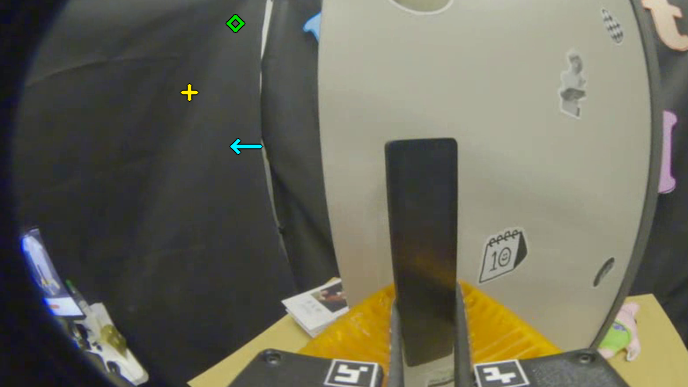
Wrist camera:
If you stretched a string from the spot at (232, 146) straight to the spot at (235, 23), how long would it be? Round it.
50 centimetres
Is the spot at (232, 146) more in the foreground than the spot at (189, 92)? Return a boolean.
false
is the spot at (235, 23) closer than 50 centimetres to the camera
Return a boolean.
false
